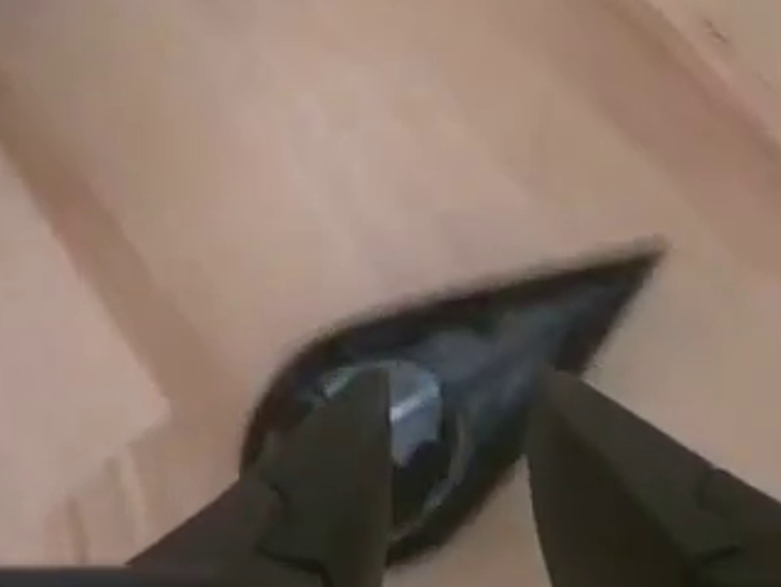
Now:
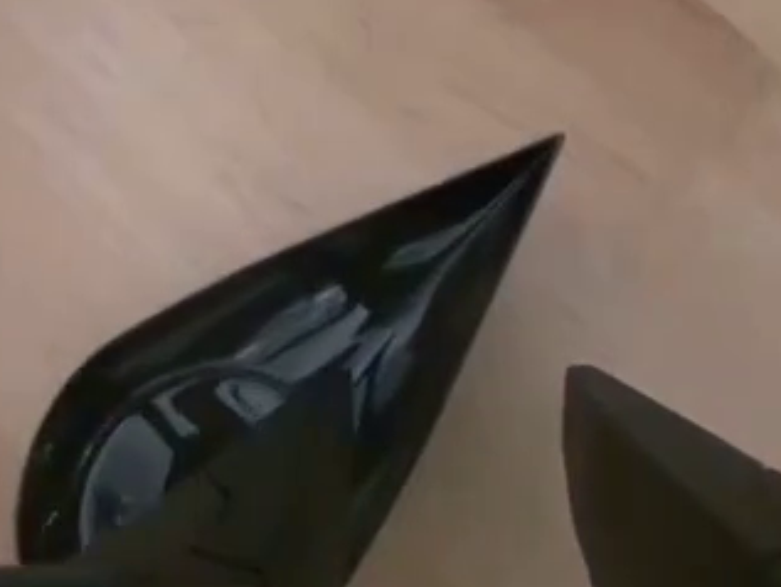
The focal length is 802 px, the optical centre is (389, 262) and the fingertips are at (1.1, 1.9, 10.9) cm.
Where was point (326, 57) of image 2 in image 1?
[498, 149]
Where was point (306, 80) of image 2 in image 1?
[485, 163]
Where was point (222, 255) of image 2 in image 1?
[402, 274]
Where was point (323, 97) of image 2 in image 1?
[496, 177]
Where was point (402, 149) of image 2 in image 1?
[550, 224]
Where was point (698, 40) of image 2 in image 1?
[779, 186]
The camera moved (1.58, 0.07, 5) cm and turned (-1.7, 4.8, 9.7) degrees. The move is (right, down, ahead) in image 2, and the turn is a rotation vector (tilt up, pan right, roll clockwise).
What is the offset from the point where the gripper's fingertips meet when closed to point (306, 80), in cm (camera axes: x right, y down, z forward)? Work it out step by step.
Same point in image 1: (485, 163)
Lens distortion: small
With the camera's turn undone = (485, 163) rotated by (1.7, -4.8, -9.7) degrees = (398, 130)
Parallax in x = 398 − 306 = 92 px
Pixels from centre = 398 − 389 = 9 px
Depth = (focal length × move right − pixels from centre × move ahead) ÷ parallax = (802 × 1.58 − 9 × 5) ÷ 92 = (1267.16 − 45) ÷ 92 = 1222.16 ÷ 92 = 13.3 cm
Right of the camera = (x − centre x) × depth ÷ focal length = (306 − 389) × 13.3 ÷ 802 = -1.4 cm
Down from the camera = (y − centre y) × depth ÷ focal length = (80 − 262) × 13.3 ÷ 802 = -3.0 cm
From the fingertips = (right, down, depth) − fingertips = (-1.4, -3.0, 13.3) − (1.1, 1.9, 10.9) = (-2.5, -4.9, 2.4) cm
Is that point where the fingertips would close? no
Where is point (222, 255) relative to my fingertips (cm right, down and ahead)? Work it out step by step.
Same point in image 1: (402, 274)
Lens distortion: small
With the camera's turn undone = (402, 274) rotated by (1.7, -4.8, -9.7) degrees = (335, 254)
Parallax in x = 335 − 222 = 113 px
Pixels from centre = 335 − 389 = -54 px
Depth = (focal length × move right − pixels from centre × move ahead) ÷ parallax = (802 × 1.58 − (-54) × 5) ÷ 113 = (1267.16 − (-270)) ÷ 113 = 1537.16 ÷ 113 = 13.6 cm
Right of the camera = (x − centre x) × depth ÷ focal length = (222 − 389) × 13.6 ÷ 802 = -2.8 cm
Down from the camera = (y − centre y) × depth ÷ focal length = (255 − 262) × 13.6 ÷ 802 = -0.1 cm
From the fingertips = (right, down, depth) − fingertips = (-2.8, -0.1, 13.6) − (1.1, 1.9, 10.9) = (-3.9, -2.0, 2.7) cm
Is that point where the fingertips would close? no
